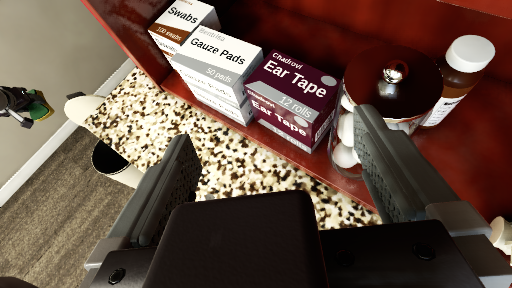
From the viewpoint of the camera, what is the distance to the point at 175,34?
18.33 inches

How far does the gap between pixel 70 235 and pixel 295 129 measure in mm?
1665

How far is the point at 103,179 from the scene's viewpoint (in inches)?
63.94

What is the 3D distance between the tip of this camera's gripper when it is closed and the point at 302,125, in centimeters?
23.2

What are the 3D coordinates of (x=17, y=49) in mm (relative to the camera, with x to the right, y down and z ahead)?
(-1247, -494, 1375)

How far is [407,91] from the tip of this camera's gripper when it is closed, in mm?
179

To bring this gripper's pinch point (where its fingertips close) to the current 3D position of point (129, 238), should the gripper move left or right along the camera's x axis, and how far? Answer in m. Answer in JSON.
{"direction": "left", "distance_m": 0.056}

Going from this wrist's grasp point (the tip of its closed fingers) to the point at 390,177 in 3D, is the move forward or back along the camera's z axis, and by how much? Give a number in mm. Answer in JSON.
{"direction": "back", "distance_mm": 62}

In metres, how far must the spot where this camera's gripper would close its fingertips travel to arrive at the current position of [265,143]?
0.323

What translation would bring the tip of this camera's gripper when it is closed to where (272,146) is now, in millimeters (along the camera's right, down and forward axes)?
(21, 7, 318)

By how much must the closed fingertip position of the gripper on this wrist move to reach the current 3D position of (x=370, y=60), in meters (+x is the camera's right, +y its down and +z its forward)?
(0.113, -0.086, 0.122)

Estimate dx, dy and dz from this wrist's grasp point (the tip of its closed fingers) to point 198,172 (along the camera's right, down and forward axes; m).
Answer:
(-0.045, 0.020, 0.005)

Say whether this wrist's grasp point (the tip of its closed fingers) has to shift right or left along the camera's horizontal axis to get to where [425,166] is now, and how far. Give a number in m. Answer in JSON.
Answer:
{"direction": "right", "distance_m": 0.052}

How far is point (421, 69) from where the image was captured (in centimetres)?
26.5

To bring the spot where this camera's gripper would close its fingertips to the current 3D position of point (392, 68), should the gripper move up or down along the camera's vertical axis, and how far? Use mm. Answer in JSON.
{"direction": "up", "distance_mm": 69}

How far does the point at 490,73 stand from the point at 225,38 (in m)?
0.459

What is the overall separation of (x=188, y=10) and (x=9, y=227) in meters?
1.923

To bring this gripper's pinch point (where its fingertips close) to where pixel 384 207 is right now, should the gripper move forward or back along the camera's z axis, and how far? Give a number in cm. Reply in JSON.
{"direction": "back", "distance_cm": 4.6}

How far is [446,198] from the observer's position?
0.270 feet

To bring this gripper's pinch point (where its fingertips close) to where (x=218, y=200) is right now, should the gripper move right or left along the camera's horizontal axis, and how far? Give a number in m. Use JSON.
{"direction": "left", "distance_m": 0.017}
